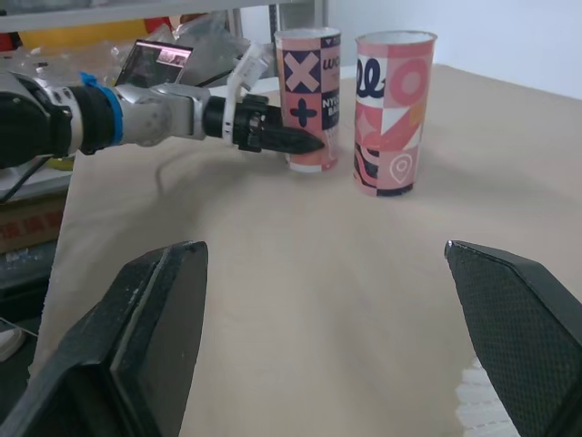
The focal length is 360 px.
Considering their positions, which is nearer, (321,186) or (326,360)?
(326,360)

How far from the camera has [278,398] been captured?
0.638ft

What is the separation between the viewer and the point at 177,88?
394 mm

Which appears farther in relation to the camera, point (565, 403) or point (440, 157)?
point (440, 157)

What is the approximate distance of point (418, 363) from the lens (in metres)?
0.206

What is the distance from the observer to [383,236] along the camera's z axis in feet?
1.023

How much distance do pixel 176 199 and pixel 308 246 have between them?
6.47 inches

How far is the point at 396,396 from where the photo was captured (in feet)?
0.624

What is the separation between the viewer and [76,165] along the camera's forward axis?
46.0 centimetres

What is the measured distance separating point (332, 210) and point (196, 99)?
0.639 feet

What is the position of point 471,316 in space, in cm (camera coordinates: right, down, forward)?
(4.5, 2.4, 8.9)

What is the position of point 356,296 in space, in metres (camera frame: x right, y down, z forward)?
(0.046, 0.054, 0.254)

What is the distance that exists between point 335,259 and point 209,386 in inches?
5.29

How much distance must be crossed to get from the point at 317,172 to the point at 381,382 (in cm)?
26.5

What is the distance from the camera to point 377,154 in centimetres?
33.7

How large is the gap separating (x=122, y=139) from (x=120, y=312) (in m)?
0.339

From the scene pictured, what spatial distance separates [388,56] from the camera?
28.8 cm

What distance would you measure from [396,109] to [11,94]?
0.305 m

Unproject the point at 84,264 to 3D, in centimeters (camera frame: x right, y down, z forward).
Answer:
(-17.8, 3.7, 30.1)

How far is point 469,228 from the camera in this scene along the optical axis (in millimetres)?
314

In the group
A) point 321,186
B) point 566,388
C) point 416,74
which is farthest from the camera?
point 321,186

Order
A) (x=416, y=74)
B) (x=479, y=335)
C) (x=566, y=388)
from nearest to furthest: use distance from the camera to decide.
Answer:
(x=566, y=388) → (x=479, y=335) → (x=416, y=74)

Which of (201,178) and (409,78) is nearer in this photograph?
(409,78)
